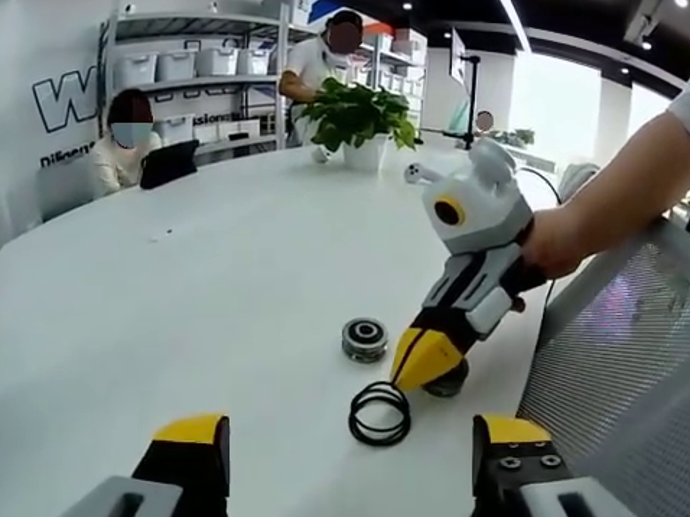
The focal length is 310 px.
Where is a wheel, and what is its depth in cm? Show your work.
Position in the image: (365, 337)
Edges: (341, 340), (387, 340)
Size in pixels = 387 − 341 = 46 px
True size ≈ 4.1 cm
Depth = focal length × true size ÷ size in pixels = 310 × 4.1 ÷ 46 = 27.6 cm
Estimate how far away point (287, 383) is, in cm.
24.0
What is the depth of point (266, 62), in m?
1.973
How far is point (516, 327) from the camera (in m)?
0.317
